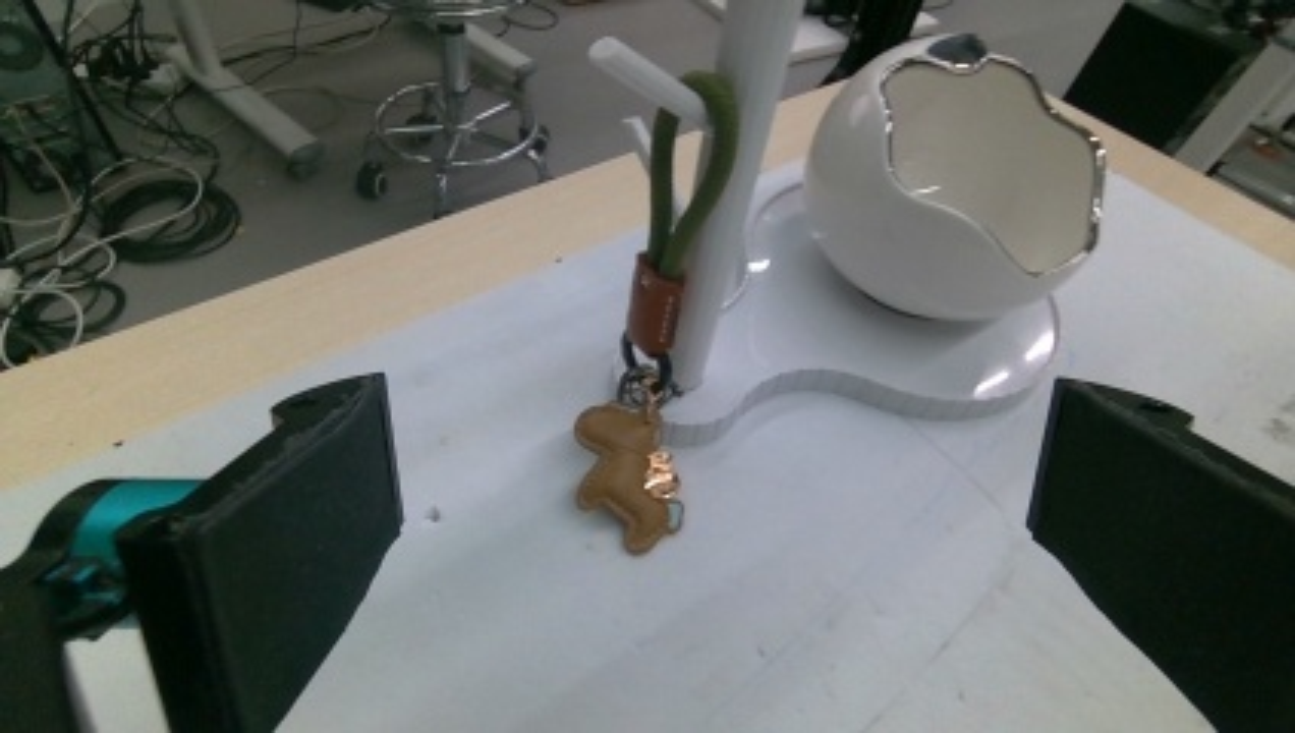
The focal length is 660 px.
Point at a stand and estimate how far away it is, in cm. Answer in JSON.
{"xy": [914, 374], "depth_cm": 30.3}
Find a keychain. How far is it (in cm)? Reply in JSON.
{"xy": [630, 474], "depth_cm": 24.9}
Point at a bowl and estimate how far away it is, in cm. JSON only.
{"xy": [954, 184], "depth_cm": 34.2}
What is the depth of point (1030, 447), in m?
0.303
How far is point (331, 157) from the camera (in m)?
1.430
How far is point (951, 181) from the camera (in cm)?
34.2
